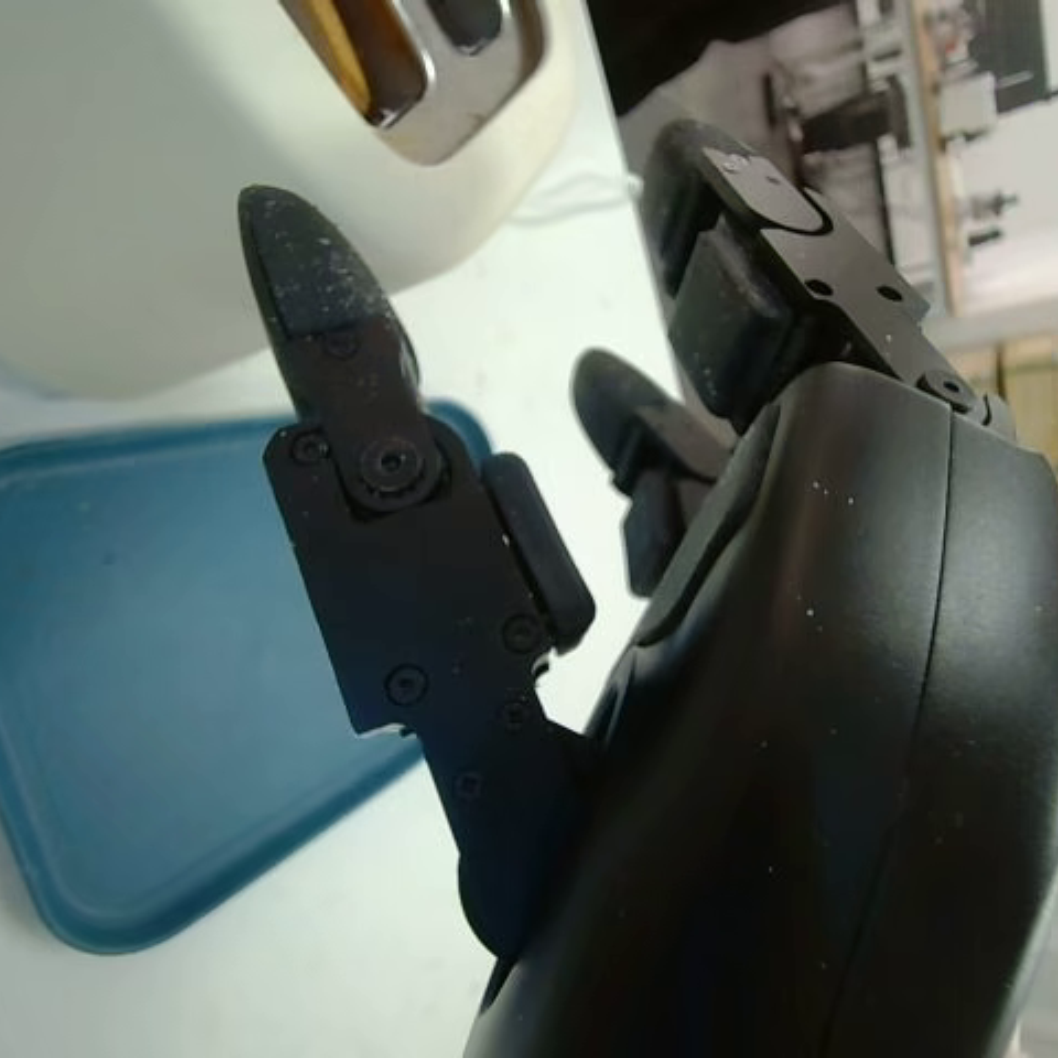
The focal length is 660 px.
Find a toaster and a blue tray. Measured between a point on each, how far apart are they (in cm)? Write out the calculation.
Toaster: pixel (166, 177), depth ~ 11.6 cm
Blue tray: pixel (124, 662), depth ~ 20.2 cm
Difference in the image plane ~ 12.6 cm
Depth difference = 20.2 - 11.6 = 8.6 cm
Distance = sqrt(difference in the image plane**2 + depth difference**2) = sqrt(12.6**2 + 8.6**2) = 15.3 cm
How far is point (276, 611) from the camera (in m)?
0.242
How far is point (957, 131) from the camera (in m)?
2.936
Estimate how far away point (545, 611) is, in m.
0.078
